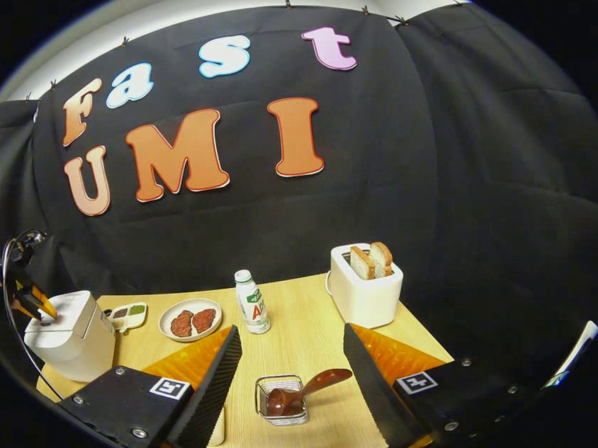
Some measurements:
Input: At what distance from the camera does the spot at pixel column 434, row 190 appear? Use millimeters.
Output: 808 mm.
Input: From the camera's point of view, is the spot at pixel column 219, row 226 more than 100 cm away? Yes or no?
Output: No.
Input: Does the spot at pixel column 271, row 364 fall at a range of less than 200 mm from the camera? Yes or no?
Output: No.
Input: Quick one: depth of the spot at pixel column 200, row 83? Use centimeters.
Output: 59.1 cm.
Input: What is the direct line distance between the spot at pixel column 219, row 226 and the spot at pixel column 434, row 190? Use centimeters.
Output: 85.5 cm.
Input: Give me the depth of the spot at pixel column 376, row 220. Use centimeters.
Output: 82.3 cm.
